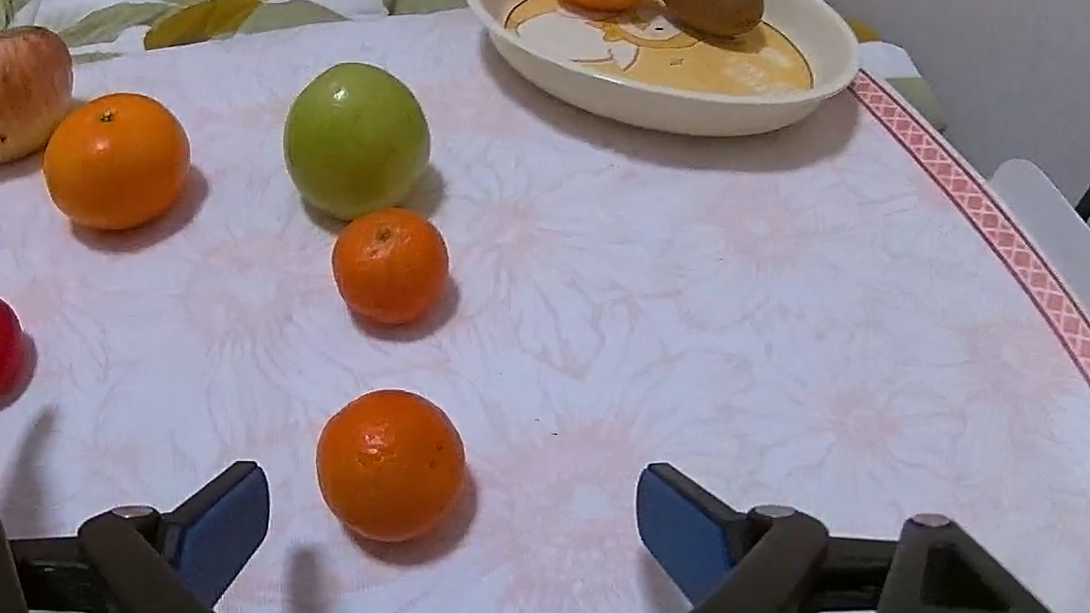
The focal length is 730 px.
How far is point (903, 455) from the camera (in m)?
0.19
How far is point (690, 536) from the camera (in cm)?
11.2
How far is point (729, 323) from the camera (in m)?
0.23
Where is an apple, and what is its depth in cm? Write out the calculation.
Pixel: (354, 141)
Endpoints: (286, 161), (424, 115)
Size in the image = √((424 − 286)² + (161 − 115)²) = 145 px
Real size ≈ 5.0 cm
Distance = focal length × real size ÷ size in the image = 730 × 5.0 ÷ 145 = 25.2 cm
